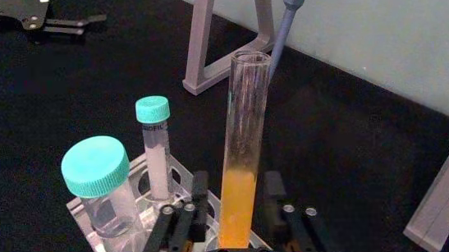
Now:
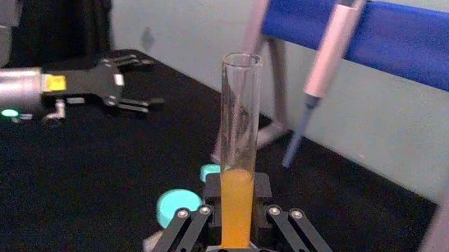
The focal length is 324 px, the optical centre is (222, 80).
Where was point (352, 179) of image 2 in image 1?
[352, 98]
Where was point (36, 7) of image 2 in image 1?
out of view
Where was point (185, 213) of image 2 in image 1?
on the gripper
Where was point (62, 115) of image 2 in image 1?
out of view
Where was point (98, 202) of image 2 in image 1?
[41, 149]
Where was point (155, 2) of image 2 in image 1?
out of view
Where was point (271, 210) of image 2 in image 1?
on the gripper
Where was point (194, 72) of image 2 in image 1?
out of view
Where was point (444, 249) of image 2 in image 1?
out of view
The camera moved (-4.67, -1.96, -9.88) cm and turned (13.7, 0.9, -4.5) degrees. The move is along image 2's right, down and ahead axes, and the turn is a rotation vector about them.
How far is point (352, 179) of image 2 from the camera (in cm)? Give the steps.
Match in image 1: (352, 98)
Lens distortion: small
Corrected for the turn = (352, 98) rotated by (-13.7, -0.9, 4.5) degrees = (347, 188)
Disparity in y = 188 - 179 = 9 px, too small to triangulate
Depth by eye ≈ 47.5 cm
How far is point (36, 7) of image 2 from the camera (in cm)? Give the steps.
Match in image 1: out of view, so can't triangulate
Depth by eye ≈ 92.2 cm
